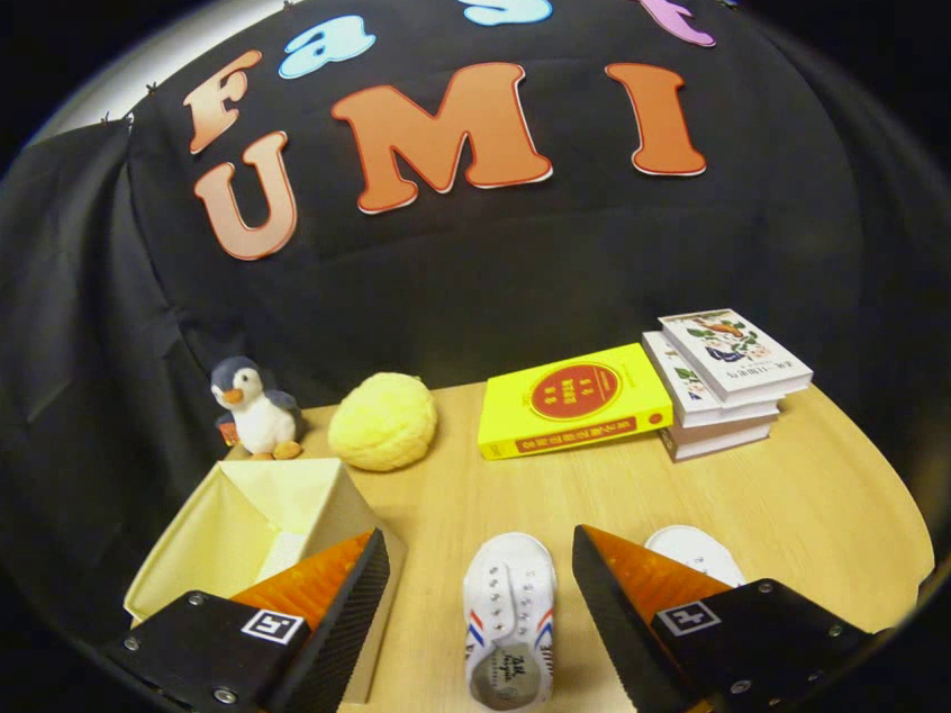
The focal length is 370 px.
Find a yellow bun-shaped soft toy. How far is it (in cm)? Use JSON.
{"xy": [386, 418], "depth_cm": 46.5}
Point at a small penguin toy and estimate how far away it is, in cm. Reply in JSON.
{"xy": [261, 422], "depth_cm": 50.8}
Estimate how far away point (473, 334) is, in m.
0.685
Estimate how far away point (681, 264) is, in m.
0.560
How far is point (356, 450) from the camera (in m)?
0.468
